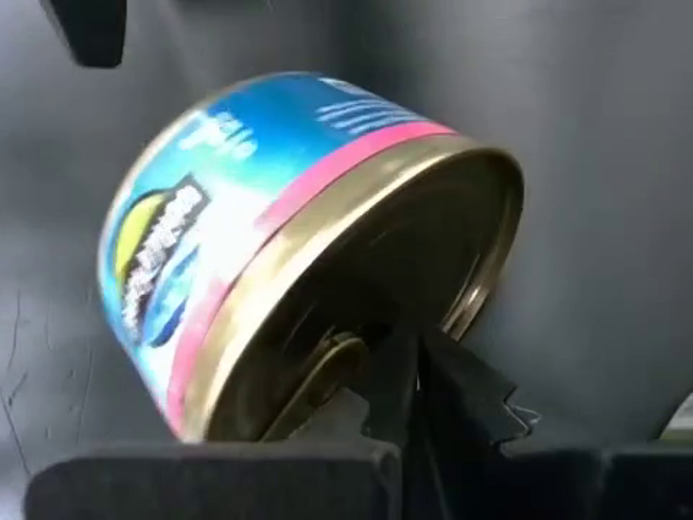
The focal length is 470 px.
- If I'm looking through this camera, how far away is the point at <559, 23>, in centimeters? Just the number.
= 15.7
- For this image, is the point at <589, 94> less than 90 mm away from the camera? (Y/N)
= N
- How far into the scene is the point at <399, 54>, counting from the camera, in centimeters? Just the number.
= 17.1
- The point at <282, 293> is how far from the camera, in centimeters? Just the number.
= 7.1
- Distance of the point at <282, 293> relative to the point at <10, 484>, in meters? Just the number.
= 0.149
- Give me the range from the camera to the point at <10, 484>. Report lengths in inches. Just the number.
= 6.2
